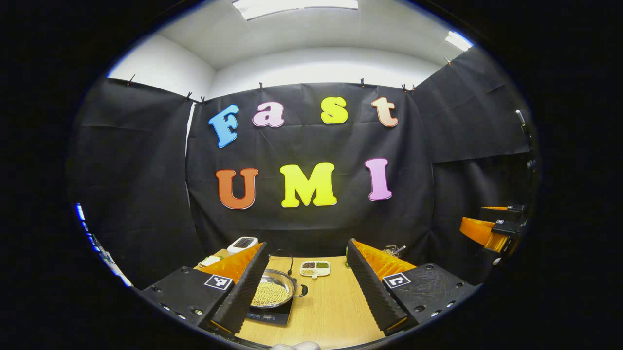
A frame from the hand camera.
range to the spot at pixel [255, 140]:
96cm.
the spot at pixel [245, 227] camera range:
91cm.
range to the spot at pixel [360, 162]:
95cm.
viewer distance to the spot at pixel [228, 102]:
98cm.
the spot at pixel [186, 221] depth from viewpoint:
79cm.
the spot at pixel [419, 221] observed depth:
82cm.
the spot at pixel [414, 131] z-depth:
91cm.
